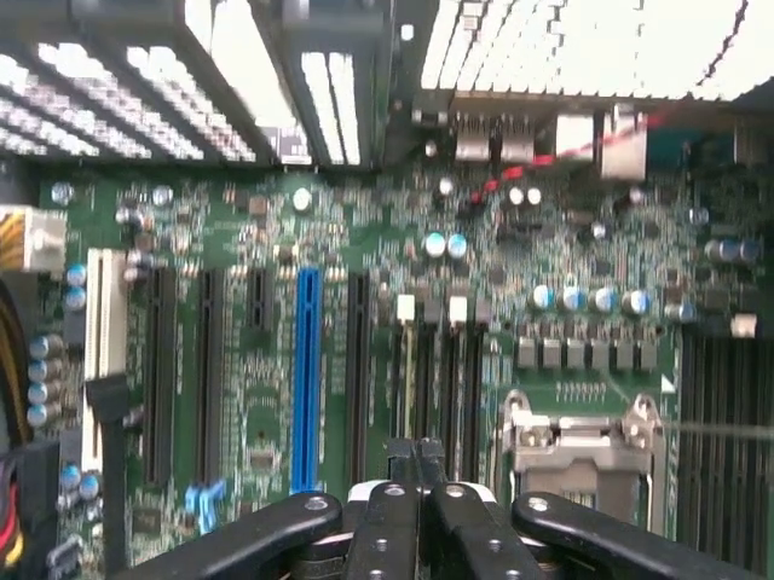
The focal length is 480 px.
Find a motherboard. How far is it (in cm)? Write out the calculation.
Pixel: (288, 320)
Edges: (31, 375), (680, 362)
Apparent size = √((680 - 31)² + (375 - 362)²) = 649 px
Physical size ≈ 27.2 cm
Distance = focal length · physical size / apparent size = 480 · 27.2 / 649 = 20.1 cm
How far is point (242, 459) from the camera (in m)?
0.201
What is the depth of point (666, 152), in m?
0.201
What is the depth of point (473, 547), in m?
0.082
